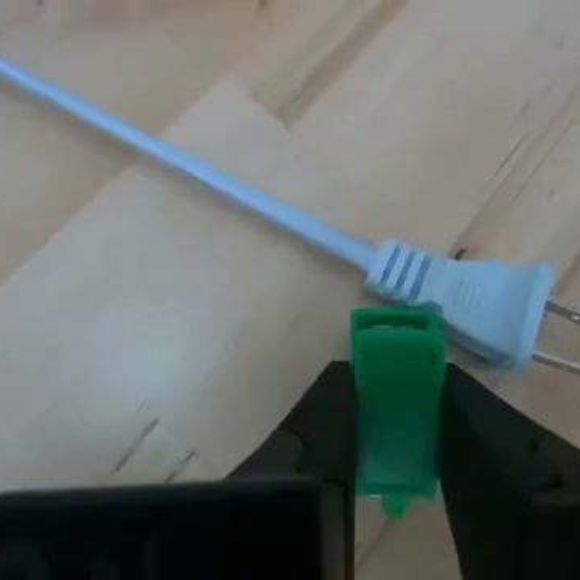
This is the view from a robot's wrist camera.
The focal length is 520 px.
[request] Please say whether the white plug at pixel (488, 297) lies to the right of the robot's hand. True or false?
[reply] true
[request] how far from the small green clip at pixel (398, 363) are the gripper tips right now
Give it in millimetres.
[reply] 15
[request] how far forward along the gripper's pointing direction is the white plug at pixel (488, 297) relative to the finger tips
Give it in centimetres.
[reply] 0.8
